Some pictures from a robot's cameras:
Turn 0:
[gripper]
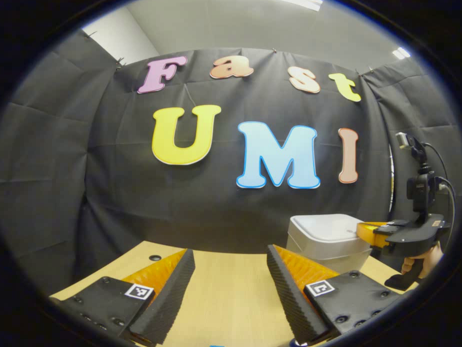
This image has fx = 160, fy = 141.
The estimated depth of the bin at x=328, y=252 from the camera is 9.7 inches.
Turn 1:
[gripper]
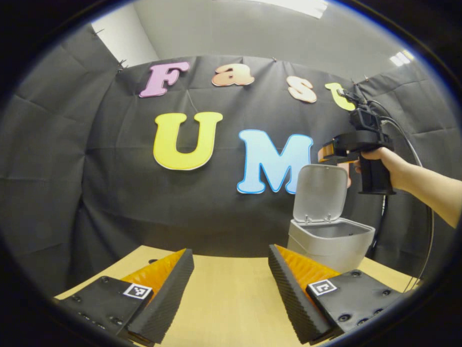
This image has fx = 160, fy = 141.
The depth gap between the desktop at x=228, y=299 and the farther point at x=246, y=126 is 17.7 inches.
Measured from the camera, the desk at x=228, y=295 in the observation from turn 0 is 15.2 inches away.
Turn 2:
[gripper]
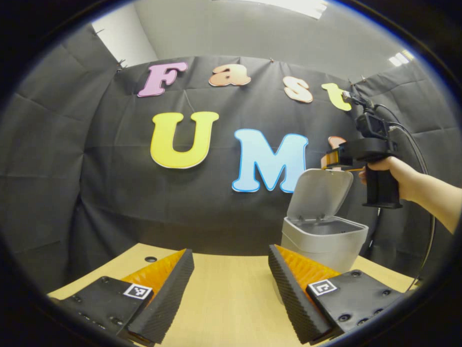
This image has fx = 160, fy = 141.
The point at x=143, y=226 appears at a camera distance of 28.6 inches.
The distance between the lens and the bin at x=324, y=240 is 11.3 inches.
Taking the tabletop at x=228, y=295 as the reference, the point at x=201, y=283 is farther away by 2.6 inches.
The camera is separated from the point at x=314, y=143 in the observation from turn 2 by 33.2 inches.
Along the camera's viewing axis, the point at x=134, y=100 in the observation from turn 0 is 31.3 inches out.
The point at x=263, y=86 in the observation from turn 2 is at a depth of 34.4 inches.
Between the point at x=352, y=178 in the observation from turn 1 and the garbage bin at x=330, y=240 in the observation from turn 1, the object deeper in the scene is the point at x=352, y=178 in the observation from turn 1.
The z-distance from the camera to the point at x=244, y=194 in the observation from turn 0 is 29.1 inches.
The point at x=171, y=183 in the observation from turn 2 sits 29.9 inches from the camera.
